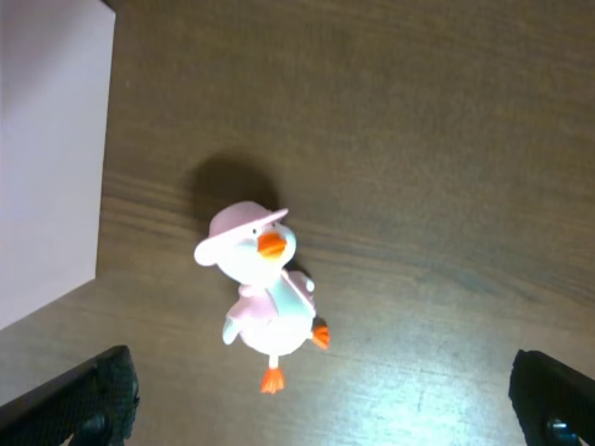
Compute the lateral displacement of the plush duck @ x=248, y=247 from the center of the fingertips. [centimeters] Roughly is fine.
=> 5 to the left
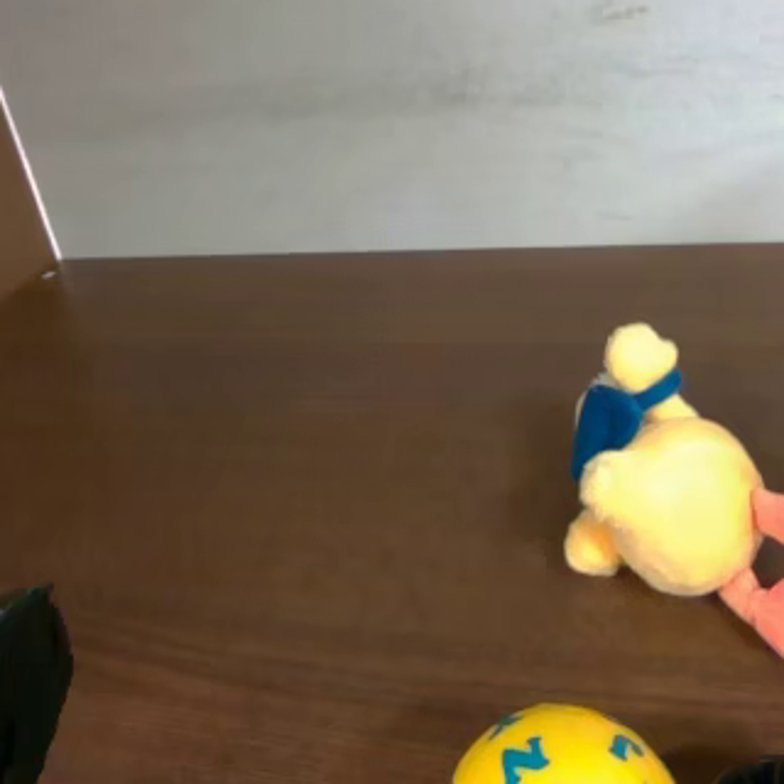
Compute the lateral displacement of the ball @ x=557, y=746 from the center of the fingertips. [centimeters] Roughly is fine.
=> 3 to the right
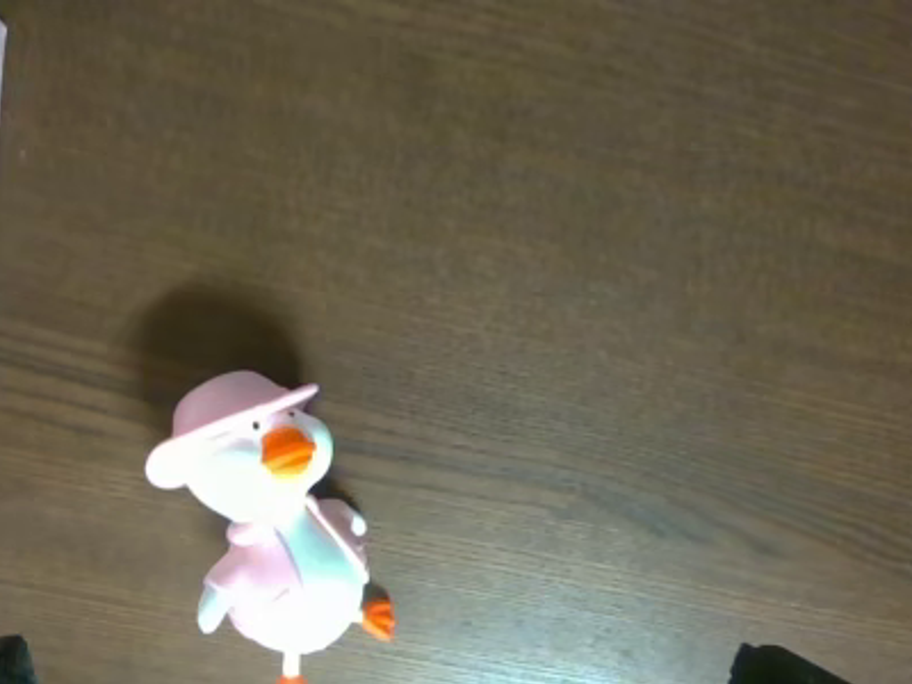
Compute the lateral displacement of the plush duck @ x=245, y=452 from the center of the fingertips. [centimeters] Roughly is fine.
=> 5 to the left
